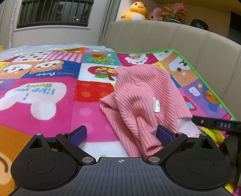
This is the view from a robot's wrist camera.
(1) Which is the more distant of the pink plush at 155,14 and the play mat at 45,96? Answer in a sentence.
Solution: Out of the pink plush at 155,14 and the play mat at 45,96, the one further from the camera is the pink plush.
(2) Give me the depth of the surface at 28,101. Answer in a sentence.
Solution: From the look of it, the surface at 28,101 is 15.1 cm from the camera.
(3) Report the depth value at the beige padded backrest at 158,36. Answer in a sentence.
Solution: The camera's distance to the beige padded backrest at 158,36 comes out to 58.9 cm.
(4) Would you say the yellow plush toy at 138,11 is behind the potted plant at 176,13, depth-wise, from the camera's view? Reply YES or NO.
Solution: YES
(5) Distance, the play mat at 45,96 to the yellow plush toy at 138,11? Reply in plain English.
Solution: Straight-line distance, the play mat at 45,96 to the yellow plush toy at 138,11: 131.1 cm.
